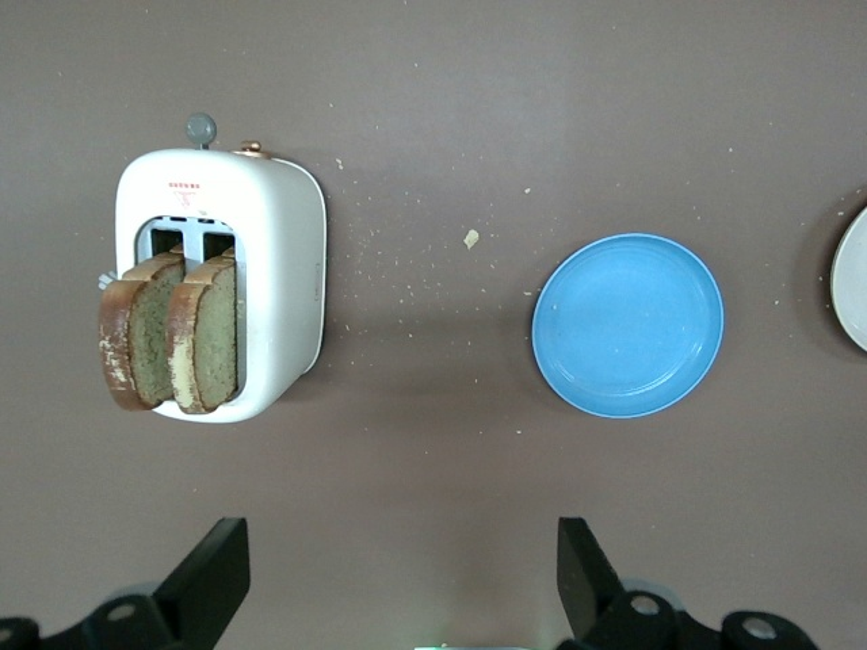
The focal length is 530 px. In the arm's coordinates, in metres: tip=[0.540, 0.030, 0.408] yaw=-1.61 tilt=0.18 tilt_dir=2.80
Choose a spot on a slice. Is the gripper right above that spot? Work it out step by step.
Slice: pixel (199, 325)
Where the gripper would land: (449, 287)
Error right in the image ≈ -0.161 m
Error up in the image ≈ 0.017 m, after correcting for the viewing angle (in raw pixels, the point is below the landing spot)
Image right, in the arm's axes = (cos(yaw), sin(yaw)) = (cos(-1.61), sin(-1.61)) = (-0.039, -0.999)
Image up, in the arm's axes = (-sin(yaw), cos(yaw)) = (0.999, -0.039)
Move = error right · image right + error up · image up = -0.161 · (-0.039, -0.999) + 0.017 · (0.999, -0.039) = (0.023, 0.160) m
Goal = tip + move = (0.540, 0.030) + (0.023, 0.160) = (0.563, 0.190) m
Distance to move = √(0.023² + 0.160²) = 0.162 m
Lined up (within 0.02 m)? 0.162 ≥ 0.02, so no
